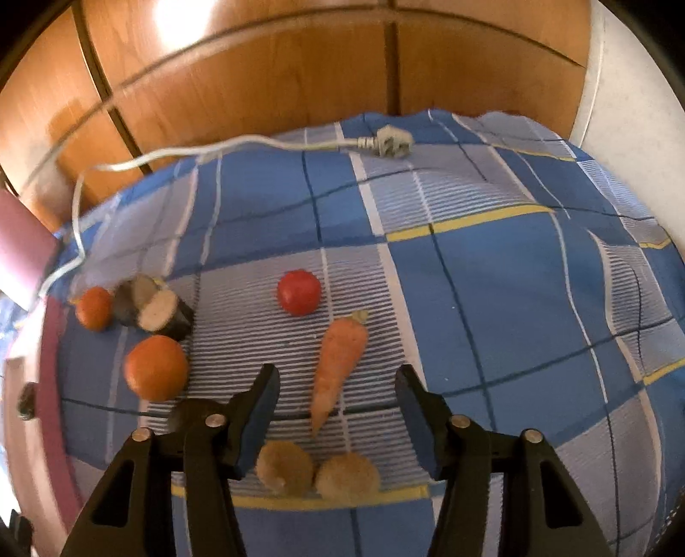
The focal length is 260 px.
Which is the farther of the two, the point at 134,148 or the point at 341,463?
the point at 134,148

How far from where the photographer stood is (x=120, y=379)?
0.465ft

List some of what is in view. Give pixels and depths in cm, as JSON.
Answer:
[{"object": "carrot", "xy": [338, 364], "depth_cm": 12.4}, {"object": "red tomato", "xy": [299, 292], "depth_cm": 14.2}, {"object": "loose plug", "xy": [387, 143], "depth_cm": 21.2}]

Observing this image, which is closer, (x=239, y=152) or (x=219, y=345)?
(x=219, y=345)

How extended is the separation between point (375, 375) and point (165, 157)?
404mm

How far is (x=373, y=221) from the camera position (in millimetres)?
182

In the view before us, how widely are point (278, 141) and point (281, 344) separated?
253 millimetres

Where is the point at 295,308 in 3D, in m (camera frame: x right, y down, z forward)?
(-0.023, 0.005, 0.145)

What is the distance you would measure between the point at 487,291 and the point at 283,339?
12.9 centimetres

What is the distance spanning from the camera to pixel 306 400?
0.129 m

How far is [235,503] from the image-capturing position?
0.325 ft

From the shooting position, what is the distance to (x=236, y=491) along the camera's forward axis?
0.103 m

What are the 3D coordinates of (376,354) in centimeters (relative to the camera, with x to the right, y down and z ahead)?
(2.1, 2.9, 13.7)

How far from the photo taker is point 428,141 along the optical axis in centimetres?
24.4

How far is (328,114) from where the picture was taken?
0.292 metres

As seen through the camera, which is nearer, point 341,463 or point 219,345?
point 341,463

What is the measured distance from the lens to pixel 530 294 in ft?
0.465

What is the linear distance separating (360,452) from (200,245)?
193 millimetres
